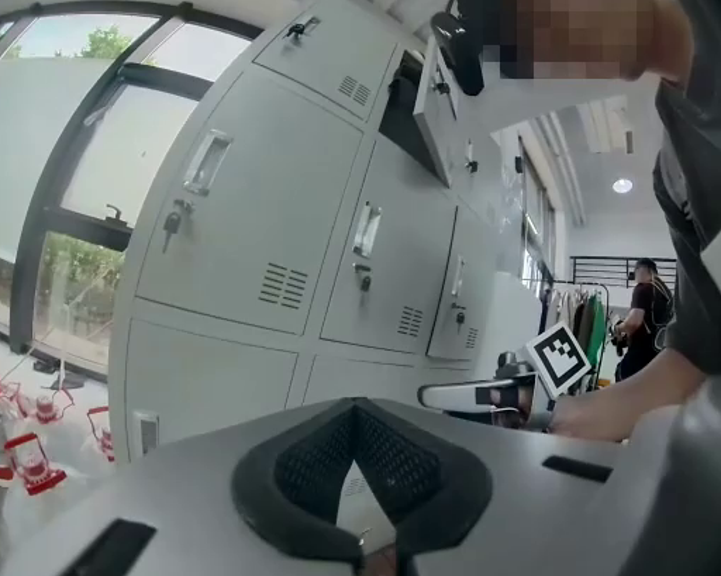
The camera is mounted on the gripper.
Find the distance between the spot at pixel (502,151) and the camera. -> 1.758 m
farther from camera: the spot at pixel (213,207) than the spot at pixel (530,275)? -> No
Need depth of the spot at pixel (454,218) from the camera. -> 0.551 m
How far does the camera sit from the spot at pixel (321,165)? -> 0.343 m
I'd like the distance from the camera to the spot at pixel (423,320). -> 0.498 m
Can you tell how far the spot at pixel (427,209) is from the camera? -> 0.490 m
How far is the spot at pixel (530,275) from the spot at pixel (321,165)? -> 3.825 m
